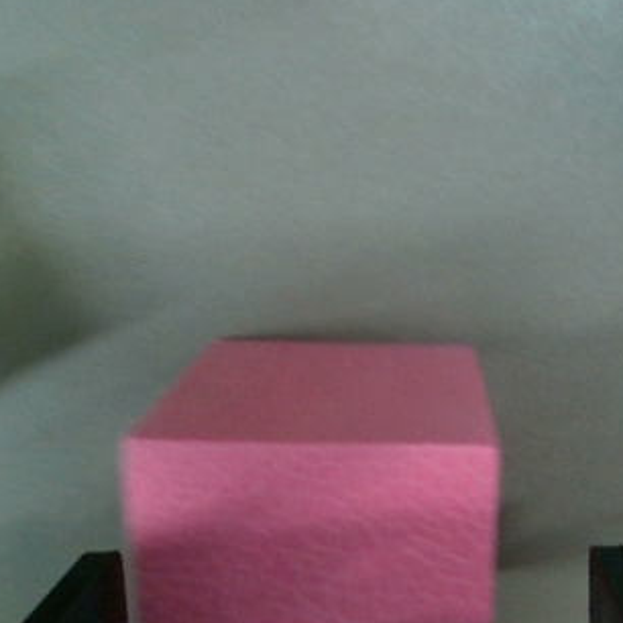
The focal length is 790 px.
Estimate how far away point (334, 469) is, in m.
0.120
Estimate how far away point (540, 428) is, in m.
0.185
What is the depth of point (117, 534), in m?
0.188
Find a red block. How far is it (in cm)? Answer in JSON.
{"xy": [310, 487], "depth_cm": 12.0}
